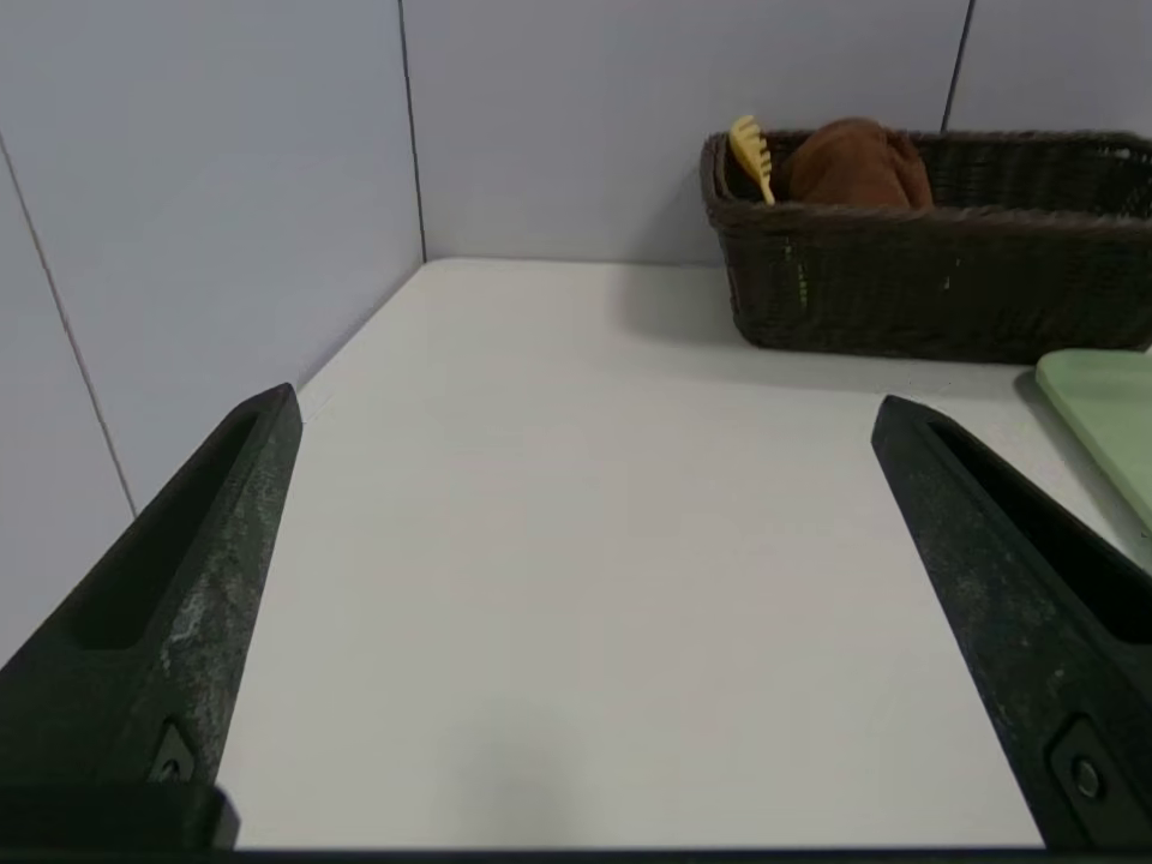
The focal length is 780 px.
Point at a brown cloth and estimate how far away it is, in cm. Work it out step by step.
Pixel: (855, 166)
Edge pixels: (789, 158), (923, 165)
Size in pixels = sqrt((923 - 789)**2 + (165 - 158)**2) = 134 px
Real size ~ 8.6 cm
Depth = focal length * real size / size in pixels = 780 * 8.6 / 134 = 50.1 cm
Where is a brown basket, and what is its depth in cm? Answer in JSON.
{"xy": [1084, 229], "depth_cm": 38.3}
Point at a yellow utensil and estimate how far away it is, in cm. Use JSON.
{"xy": [748, 145], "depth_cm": 54.0}
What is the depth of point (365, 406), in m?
0.453
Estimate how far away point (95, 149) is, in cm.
30.1
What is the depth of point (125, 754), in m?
0.066
